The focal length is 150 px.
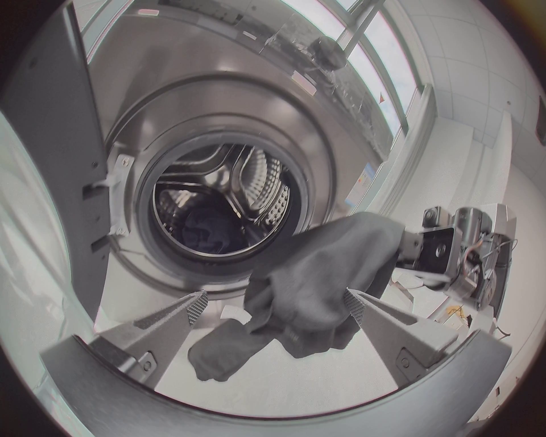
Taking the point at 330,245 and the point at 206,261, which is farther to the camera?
the point at 206,261

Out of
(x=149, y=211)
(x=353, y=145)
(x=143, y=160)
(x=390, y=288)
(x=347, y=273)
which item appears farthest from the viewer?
(x=390, y=288)

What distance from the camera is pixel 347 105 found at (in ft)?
0.648

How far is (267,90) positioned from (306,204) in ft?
0.692

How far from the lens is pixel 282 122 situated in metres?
0.197

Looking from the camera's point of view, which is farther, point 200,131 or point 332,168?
point 332,168

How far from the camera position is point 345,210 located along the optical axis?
1.171 feet

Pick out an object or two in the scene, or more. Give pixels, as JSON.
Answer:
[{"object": "hanging cloth", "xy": [324, 268]}]

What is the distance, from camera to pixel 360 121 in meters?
0.222

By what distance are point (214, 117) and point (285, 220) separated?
26.9 centimetres

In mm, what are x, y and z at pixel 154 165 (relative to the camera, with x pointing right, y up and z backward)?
(-153, 69, -155)

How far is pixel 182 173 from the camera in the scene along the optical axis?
41.7cm

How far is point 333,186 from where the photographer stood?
299 millimetres

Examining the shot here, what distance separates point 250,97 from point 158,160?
0.477 feet

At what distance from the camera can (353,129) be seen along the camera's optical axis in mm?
233

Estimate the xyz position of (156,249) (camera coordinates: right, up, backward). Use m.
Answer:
(-0.205, -0.055, -0.218)

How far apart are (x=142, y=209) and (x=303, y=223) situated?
29.9 cm

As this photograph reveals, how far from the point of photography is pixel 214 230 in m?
0.427
